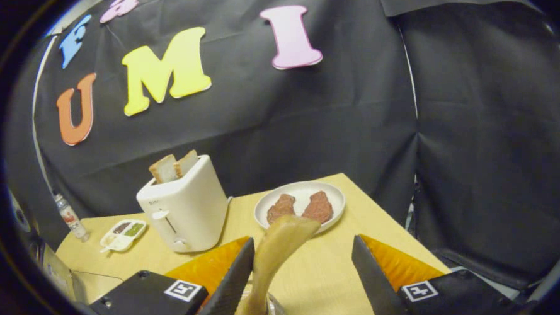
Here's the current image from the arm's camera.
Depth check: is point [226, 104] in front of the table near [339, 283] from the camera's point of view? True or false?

False.

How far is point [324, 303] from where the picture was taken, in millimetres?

201 millimetres.

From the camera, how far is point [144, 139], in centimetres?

63.2 centimetres.

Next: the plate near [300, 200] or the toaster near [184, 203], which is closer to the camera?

The toaster.

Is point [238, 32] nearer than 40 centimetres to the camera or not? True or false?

False.

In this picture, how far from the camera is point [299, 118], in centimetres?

66.5 centimetres.

